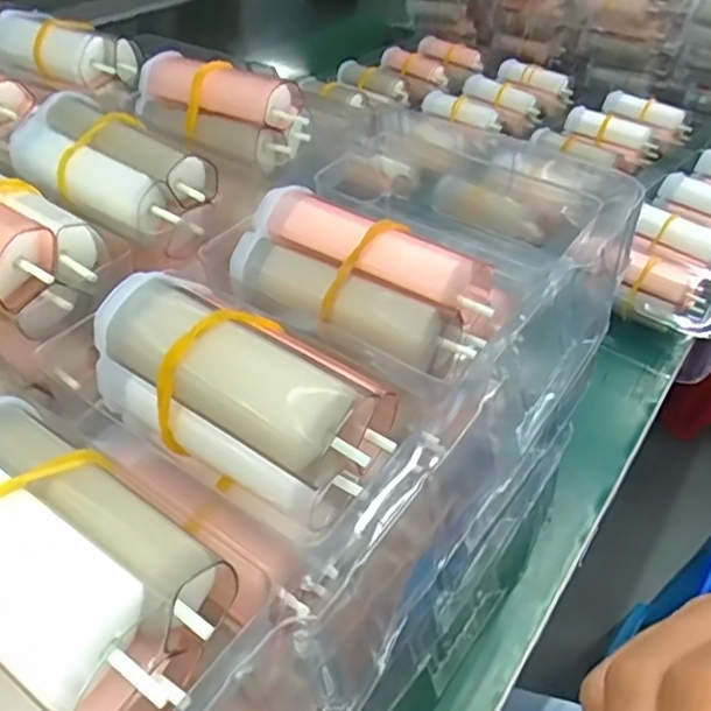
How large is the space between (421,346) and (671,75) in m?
0.537

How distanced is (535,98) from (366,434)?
46.0cm

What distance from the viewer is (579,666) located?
94.9 centimetres

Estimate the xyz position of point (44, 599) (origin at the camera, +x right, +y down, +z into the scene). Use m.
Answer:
(-0.051, 0.040, 0.107)

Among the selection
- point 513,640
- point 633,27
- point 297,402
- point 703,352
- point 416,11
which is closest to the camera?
point 297,402

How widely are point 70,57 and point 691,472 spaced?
109.8cm

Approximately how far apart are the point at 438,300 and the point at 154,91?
164 mm

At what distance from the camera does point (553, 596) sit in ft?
0.820

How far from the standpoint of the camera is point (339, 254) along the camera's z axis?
6.73 inches

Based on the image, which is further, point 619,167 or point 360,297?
point 619,167

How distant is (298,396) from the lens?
0.447ft

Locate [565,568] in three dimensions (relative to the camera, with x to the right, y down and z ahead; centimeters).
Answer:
(8.4, 8.5, 26.1)

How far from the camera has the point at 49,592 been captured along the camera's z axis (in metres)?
0.108

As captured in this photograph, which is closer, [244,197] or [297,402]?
[297,402]

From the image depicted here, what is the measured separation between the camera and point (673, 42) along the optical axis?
0.552 metres

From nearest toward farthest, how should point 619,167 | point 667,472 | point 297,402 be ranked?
point 297,402, point 619,167, point 667,472

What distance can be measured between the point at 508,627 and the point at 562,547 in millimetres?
45

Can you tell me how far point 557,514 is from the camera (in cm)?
27.8

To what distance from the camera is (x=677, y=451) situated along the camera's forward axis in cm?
109.2

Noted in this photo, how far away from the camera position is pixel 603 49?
1.916 feet

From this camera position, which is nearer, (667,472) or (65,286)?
(65,286)

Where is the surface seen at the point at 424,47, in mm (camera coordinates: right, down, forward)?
(65, -289, 614)

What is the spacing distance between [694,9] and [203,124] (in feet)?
1.528
